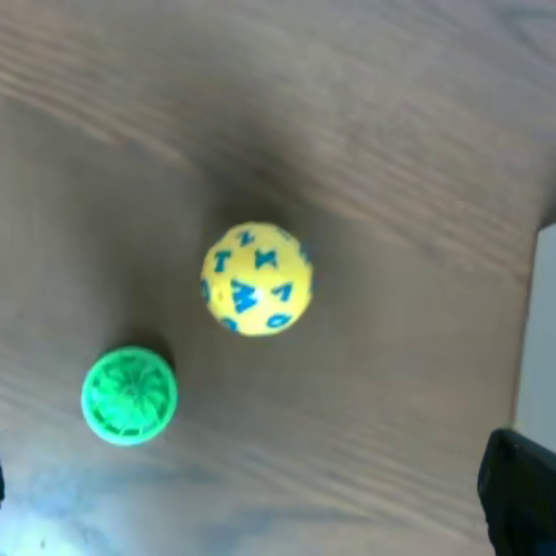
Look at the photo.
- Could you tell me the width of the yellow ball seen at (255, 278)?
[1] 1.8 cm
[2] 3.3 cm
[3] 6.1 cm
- 3
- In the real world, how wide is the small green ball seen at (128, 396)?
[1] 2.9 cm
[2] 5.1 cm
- 2
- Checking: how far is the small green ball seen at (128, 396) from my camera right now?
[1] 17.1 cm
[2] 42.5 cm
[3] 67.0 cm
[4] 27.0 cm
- 4
